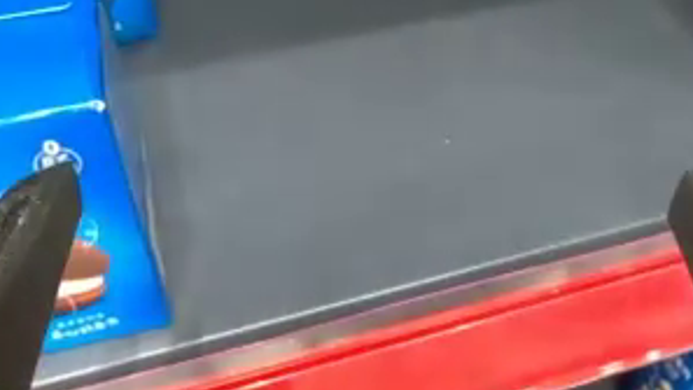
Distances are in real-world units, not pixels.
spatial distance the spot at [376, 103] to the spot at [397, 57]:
0.027 meters
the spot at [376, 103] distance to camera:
0.289 meters
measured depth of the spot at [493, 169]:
0.269 meters
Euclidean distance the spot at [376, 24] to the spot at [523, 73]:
0.063 meters
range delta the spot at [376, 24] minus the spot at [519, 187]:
0.053 meters
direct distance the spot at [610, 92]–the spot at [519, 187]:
0.063 meters
